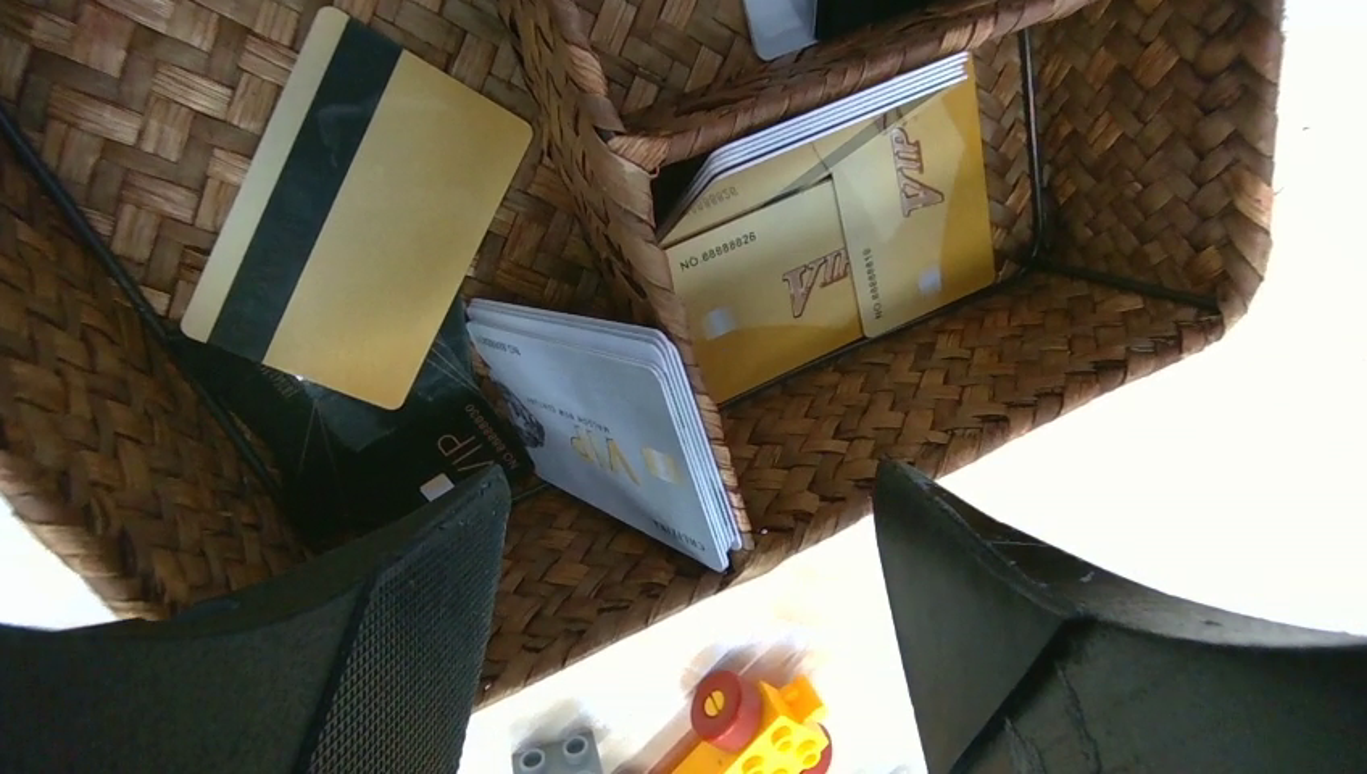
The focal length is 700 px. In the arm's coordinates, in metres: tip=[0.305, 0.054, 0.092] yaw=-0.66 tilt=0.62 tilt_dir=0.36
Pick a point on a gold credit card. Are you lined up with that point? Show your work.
Gold credit card: pixel (908, 181)
Spot straight below the gripper: (695, 477)
Offset right in the image ≈ 0.097 m
Offset up in the image ≈ 0.056 m
Image right, in the arm's axes = (cos(yaw), sin(yaw)) = (cos(-0.66), sin(-0.66)) = (0.790, -0.613)
Image up, in the arm's axes = (-sin(yaw), cos(yaw)) = (0.613, 0.790)
Move = offset right × image right + offset up × image up = 0.097 × (0.790, -0.613) + 0.056 × (0.613, 0.790) = (0.111, -0.015) m
New position = tip + move = (0.305, 0.054) + (0.111, -0.015) = (0.416, 0.039) m
Distance to move = √(0.111² + (-0.015)²) = 0.112 m
Lined up (within 0.02 m)? 0.112 ≥ 0.02, so no
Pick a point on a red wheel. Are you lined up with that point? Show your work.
Red wheel: pixel (727, 708)
Spot straight below the gripper: (695, 477)
Offset right in the image ≈ 0.037 m
Offset up in the image ≈ -0.134 m
Image right, in the arm's axes = (cos(yaw), sin(yaw)) = (cos(-0.66), sin(-0.66)) = (0.790, -0.613)
Image up, in the arm's axes = (-sin(yaw), cos(yaw)) = (0.613, 0.790)
Move = offset right × image right + offset up × image up = 0.037 × (0.790, -0.613) + (-0.134) × (0.613, 0.790) = (-0.053, -0.129) m
New position = tip + move = (0.305, 0.054) + (-0.053, -0.129) = (0.252, -0.075) m
Distance to move = √((-0.053)² + (-0.129)²) = 0.139 m
Lined up (within 0.02 m)? 0.139 ≥ 0.02, so no
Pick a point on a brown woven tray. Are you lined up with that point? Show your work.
Brown woven tray: pixel (139, 79)
Spot straight below the gripper: (695, 477)
Offset right in the image ≈ -0.105 m
Offset up in the image ≈ 0.080 m
Image right, in the arm's axes = (cos(yaw), sin(yaw)) = (cos(-0.66), sin(-0.66)) = (0.790, -0.613)
Image up, in the arm's axes = (-sin(yaw), cos(yaw)) = (0.613, 0.790)
Move = offset right × image right + offset up × image up = -0.105 × (0.790, -0.613) + 0.080 × (0.613, 0.790) = (-0.034, 0.128) m
New position = tip + move = (0.305, 0.054) + (-0.034, 0.128) = (0.271, 0.182) m
Distance to move = √((-0.034)² + 0.128²) = 0.132 m
Lined up (within 0.02 m)? 0.132 ≥ 0.02, so no
